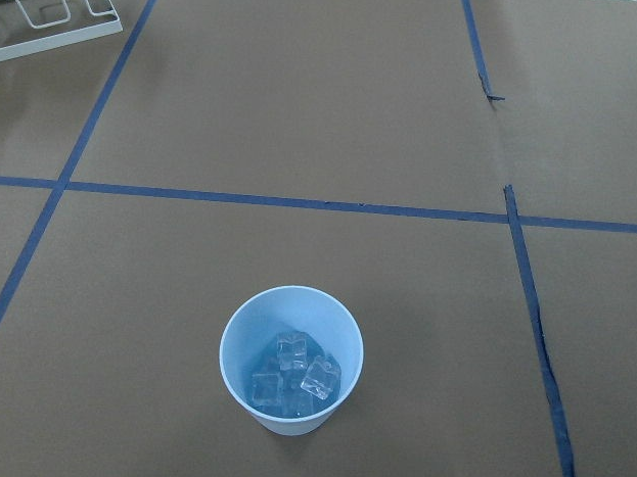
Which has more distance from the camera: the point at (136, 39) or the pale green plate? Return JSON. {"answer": null}
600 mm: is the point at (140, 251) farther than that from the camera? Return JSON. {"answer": false}
